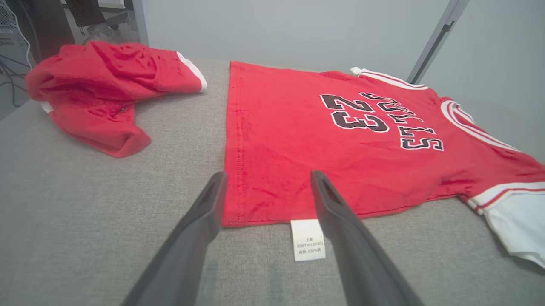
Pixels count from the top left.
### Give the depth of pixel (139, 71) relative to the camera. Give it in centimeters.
22.9

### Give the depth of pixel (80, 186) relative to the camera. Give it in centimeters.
16.5

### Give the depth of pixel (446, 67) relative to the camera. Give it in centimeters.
77.1

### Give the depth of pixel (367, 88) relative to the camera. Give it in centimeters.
37.6

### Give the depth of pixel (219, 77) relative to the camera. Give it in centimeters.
33.6

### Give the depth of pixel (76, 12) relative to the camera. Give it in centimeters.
110.0

